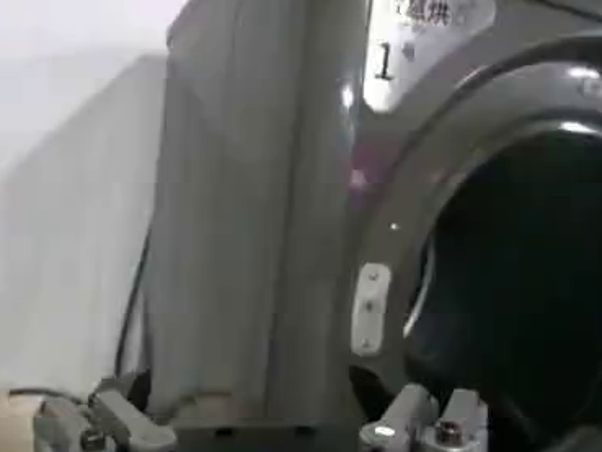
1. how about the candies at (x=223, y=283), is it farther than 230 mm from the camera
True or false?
I don't see the candies anywhere in the frame.
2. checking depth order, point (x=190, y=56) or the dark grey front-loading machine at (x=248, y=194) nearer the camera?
the dark grey front-loading machine at (x=248, y=194)
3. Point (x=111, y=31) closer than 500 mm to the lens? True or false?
false
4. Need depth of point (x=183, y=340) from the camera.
roughly 799 mm
